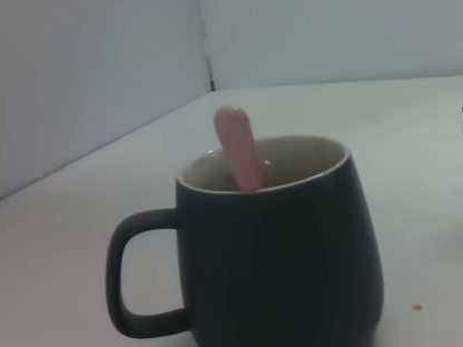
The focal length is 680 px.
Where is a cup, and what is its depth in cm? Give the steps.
Pixel: (281, 268)
Edge pixels: (110, 246), (377, 246)
Apparent size = 377 - 110 = 267 px
True size ~ 11.6 cm
Depth = focal length * true size / apparent size = 680 * 11.6 / 267 = 29.5 cm
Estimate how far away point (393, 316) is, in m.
0.331
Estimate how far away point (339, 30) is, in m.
0.840
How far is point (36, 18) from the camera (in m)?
0.635
